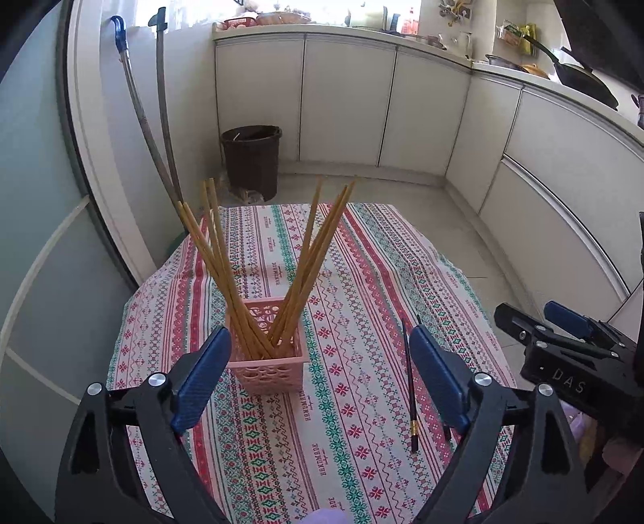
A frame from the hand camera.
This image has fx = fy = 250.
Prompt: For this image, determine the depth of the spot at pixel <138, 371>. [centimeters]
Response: 25.4

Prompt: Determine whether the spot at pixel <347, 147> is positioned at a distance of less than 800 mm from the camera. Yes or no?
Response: no

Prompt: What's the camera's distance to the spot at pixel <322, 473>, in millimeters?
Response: 201

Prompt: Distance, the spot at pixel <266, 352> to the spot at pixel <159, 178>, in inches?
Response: 24.1

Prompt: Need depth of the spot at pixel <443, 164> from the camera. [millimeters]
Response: 1156

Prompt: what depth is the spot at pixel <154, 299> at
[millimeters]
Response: 343

